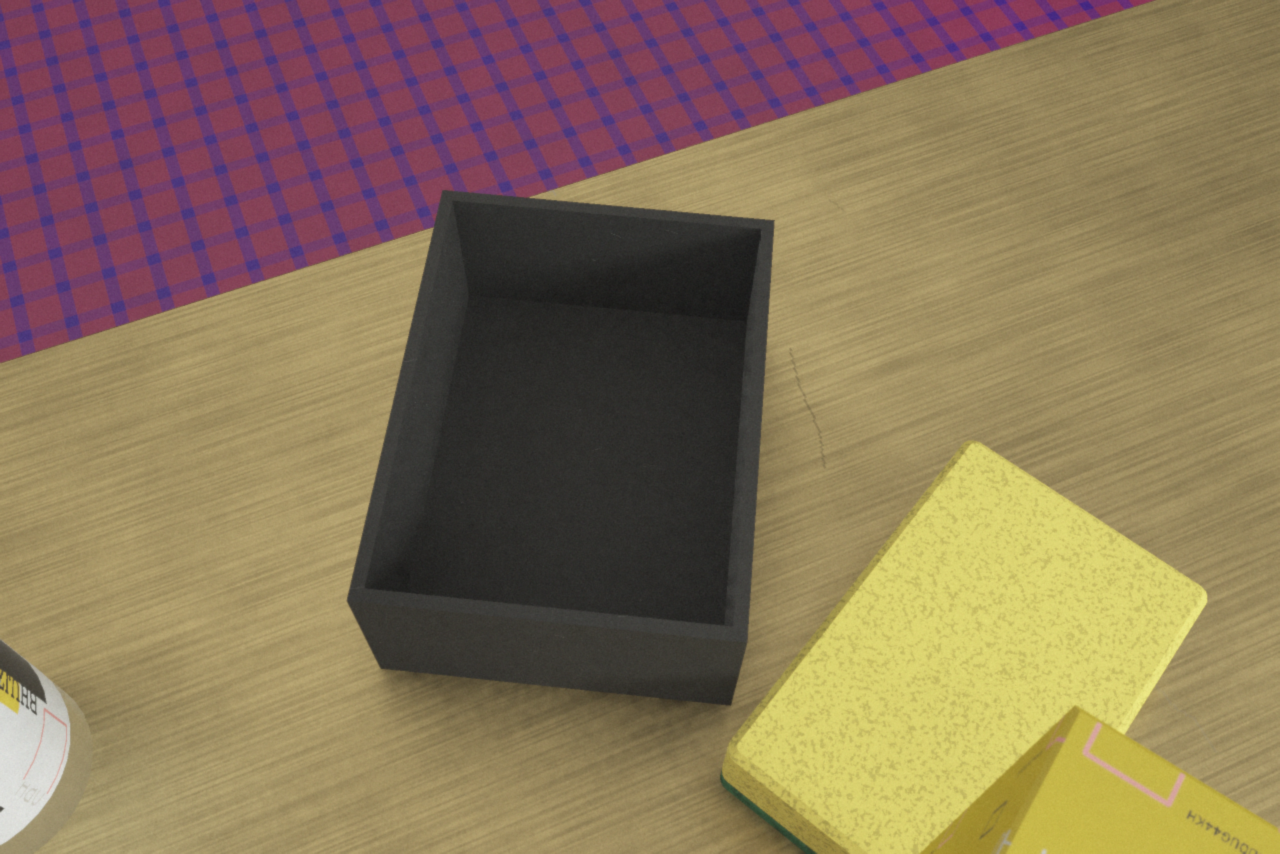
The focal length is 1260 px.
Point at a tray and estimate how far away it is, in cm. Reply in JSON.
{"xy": [573, 451], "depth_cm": 35.5}
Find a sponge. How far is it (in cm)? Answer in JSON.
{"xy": [956, 662], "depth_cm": 29.9}
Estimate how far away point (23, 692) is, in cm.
27.8
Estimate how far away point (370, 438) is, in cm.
35.9
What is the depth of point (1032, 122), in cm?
42.3
